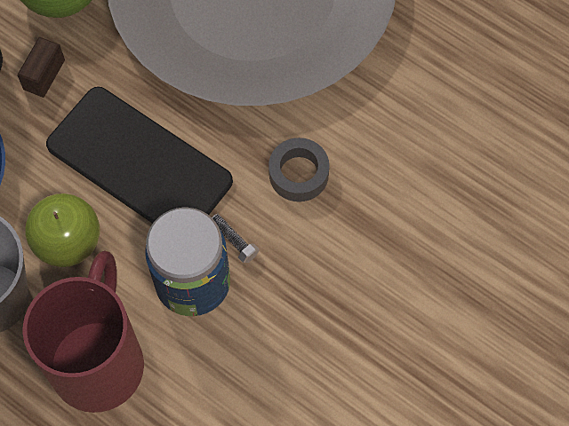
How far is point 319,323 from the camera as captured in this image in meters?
1.033

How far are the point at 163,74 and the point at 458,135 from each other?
0.259 m

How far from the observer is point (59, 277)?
41.32 inches

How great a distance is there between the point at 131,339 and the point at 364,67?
340 millimetres

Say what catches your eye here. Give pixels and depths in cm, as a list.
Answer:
- jar (188, 261): 95.2 cm
- block (41, 67): 108.8 cm

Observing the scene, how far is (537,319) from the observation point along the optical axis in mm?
1034

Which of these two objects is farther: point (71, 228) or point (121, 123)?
point (121, 123)

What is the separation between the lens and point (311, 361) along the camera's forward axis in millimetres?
1022

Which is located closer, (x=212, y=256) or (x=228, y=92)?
(x=212, y=256)

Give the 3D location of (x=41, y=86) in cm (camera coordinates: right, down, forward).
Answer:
(-20.9, -10.9, 109.4)

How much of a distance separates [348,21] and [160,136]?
196 millimetres

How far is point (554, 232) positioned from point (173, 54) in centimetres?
36.1

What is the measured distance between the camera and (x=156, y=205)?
1.064m

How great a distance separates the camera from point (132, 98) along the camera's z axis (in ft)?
3.643

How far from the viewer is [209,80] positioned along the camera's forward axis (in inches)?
43.27

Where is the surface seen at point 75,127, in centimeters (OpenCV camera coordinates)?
(-17.9, -7.4, 109.1)

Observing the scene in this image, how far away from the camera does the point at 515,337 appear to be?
1.028 metres

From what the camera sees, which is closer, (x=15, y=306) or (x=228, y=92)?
(x=15, y=306)
